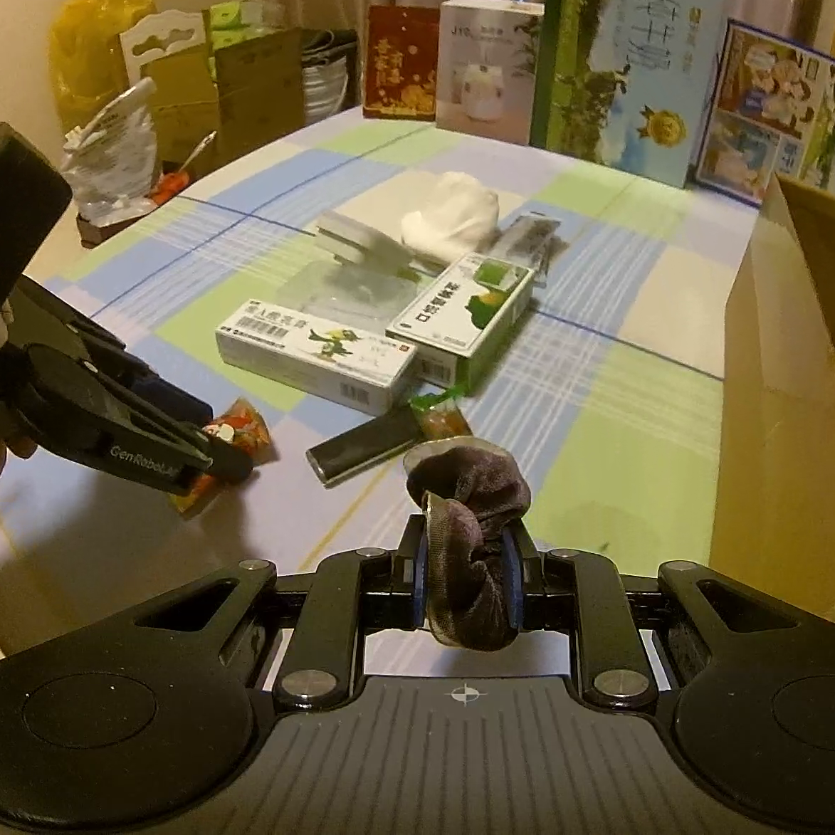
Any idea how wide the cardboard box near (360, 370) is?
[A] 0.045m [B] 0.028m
A
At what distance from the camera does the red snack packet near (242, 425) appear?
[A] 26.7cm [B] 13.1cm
A
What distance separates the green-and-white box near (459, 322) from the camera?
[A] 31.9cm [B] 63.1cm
A
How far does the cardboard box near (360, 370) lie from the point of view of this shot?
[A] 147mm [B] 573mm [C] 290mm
C
